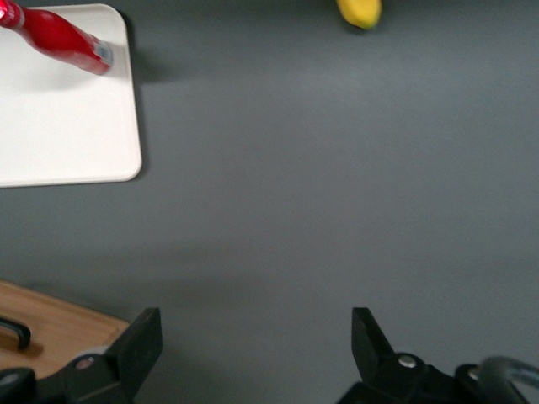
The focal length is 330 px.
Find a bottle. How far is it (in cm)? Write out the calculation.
Pixel: (53, 37)
Endpoints: (44, 54), (62, 18)
Size in the image = √((62 - 44)² + (54 - 18)²) = 40 px
True size ≈ 4.8 cm
Distance = focal length × true size / size in the image = 330 × 4.8 / 40 = 39.6 cm
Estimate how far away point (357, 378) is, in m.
0.597
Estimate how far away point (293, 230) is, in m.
0.549
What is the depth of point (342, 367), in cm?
59.3
